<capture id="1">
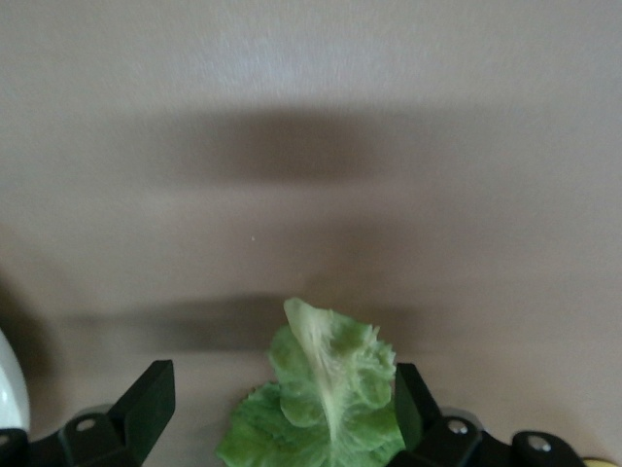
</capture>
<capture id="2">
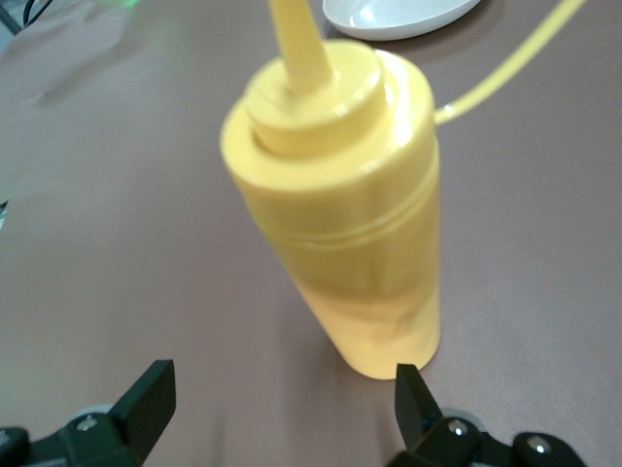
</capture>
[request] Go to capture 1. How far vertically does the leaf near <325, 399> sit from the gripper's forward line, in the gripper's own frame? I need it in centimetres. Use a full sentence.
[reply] To line the gripper up with the leaf near <325, 399> in its own frame, it must move 1.7cm down.
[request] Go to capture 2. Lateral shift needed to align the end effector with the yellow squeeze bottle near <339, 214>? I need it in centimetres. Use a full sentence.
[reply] Taken left-right from the claw, the yellow squeeze bottle near <339, 214> is located 1.7cm right.
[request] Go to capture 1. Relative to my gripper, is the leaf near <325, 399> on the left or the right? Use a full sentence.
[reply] To center on the leaf near <325, 399>, the arm must translate right.
